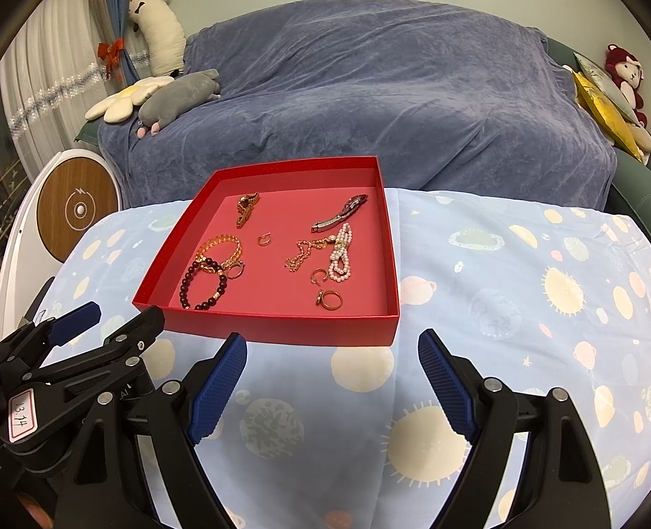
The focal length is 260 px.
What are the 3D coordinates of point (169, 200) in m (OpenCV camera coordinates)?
(-0.660, -0.267, 0.933)

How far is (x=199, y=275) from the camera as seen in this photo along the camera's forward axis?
10.93 inches

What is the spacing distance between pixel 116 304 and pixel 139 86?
127.2 centimetres

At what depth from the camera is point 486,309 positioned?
0.207 metres

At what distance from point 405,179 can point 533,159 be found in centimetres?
46.0

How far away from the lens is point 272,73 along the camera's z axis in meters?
0.932

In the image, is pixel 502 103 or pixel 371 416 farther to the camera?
pixel 502 103

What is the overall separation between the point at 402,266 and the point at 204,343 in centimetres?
21.0

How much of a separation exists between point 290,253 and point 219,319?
0.394 ft

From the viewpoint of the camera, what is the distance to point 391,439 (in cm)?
15.3

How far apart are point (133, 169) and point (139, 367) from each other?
117.9 centimetres

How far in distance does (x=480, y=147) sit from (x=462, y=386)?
0.806m

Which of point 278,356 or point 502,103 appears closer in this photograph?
point 278,356

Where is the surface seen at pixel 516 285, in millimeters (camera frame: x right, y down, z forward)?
(198, 23, 217)

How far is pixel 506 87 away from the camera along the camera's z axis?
0.699 meters

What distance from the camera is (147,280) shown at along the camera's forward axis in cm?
22.0

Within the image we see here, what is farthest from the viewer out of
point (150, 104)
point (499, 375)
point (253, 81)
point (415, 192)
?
point (253, 81)

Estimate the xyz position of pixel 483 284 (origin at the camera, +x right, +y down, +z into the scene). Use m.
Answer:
(0.156, 0.020, 0.223)

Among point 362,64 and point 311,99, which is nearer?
point 311,99

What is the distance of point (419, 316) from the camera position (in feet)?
0.710

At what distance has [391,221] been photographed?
30.2 cm

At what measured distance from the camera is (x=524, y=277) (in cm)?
22.2

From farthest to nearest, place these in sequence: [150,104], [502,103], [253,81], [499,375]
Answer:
[253,81]
[150,104]
[502,103]
[499,375]
